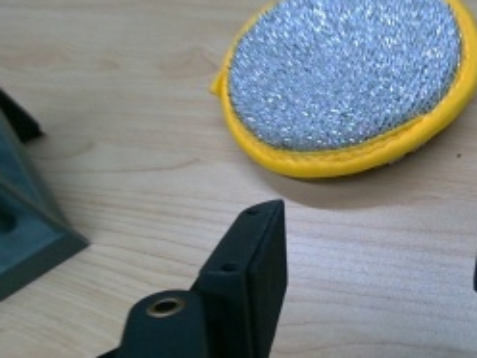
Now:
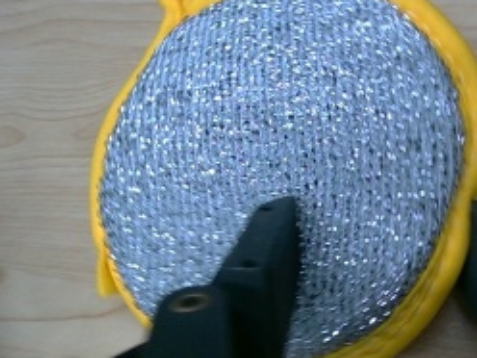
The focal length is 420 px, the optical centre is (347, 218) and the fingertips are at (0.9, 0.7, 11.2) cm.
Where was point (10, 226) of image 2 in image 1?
[101, 117]
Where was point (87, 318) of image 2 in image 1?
[159, 170]
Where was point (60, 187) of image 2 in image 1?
[144, 96]
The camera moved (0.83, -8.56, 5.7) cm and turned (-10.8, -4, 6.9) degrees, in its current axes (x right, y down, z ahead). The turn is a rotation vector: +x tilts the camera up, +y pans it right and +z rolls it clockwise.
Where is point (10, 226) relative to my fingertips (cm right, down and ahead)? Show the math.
Same point in image 1: (101, 117)
Lens distortion: small
Corrected for the turn = (101, 117) rotated by (10.8, 4, -6.9) degrees = (111, 64)
Shift in y = 64 − 226 = -162 px
Pixels from centre = 64 − 218 = -154 px
Depth = (focal length × move down − pixels from centre × move ahead) ÷ shift = (420 × (-8.56) − (-154) × 5.7) ÷ (-162) = (-3595.2 − (-877.8)) ÷ (-162) = -2717.4 ÷ (-162) = 16.8 cm
Right of the camera = (x − centre x) × depth ÷ focal length = (10 − 347) × 16.8 ÷ 420 = -13.5 cm
Down from the camera = (y − centre y) × depth ÷ focal length = (226 − 218) × 16.8 ÷ 420 = 0.3 cm
Offset = (right, down, depth) − fingertips = (-13.5, 0.3, 16.8) − (0.9, 0.7, 11.2) = (-14.4, -0.4, 5.6) cm
Between the fingers? no
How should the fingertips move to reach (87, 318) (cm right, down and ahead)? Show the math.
Same point in image 1: (159, 170)
Lens distortion: small
Corrected for the turn = (159, 170) rotated by (10.8, 4, -6.9) degrees = (178, 112)
Shift in y = 112 − 318 = -206 px
Pixels from centre = 112 − 218 = -106 px
Depth = (focal length × move down − pixels from centre × move ahead) ÷ shift = (420 × (-8.56) − (-106) × 5.7) ÷ (-206) = (-3595.2 − (-604.2)) ÷ (-206) = -2991 ÷ (-206) = 14.5 cm
Right of the camera = (x − centre x) × depth ÷ focal length = (87 − 347) × 14.5 ÷ 420 = -9.0 cm
Down from the camera = (y − centre y) × depth ÷ focal length = (318 − 218) × 14.5 ÷ 420 = 3.5 cm
Offset = (right, down, depth) − fingertips = (-9.0, 3.5, 14.5) − (0.9, 0.7, 11.2) = (-9.9, 2.8, 3.3) cm
Between the fingers? no
